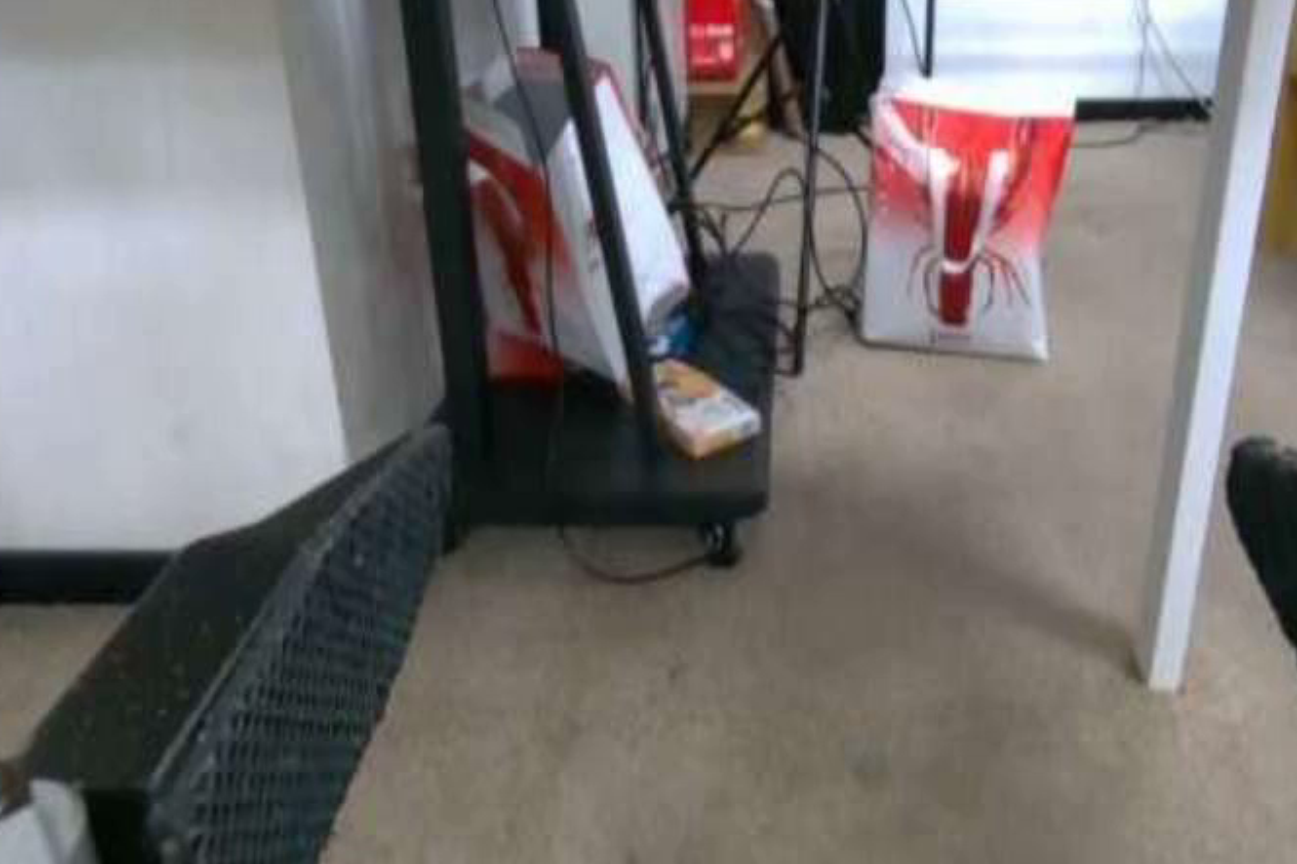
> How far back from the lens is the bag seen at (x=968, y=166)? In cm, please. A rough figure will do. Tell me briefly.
The distance from the camera to the bag seen at (x=968, y=166) is 140 centimetres.
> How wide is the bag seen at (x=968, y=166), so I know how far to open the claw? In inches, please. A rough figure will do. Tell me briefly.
The breadth of the bag seen at (x=968, y=166) is about 10 inches.
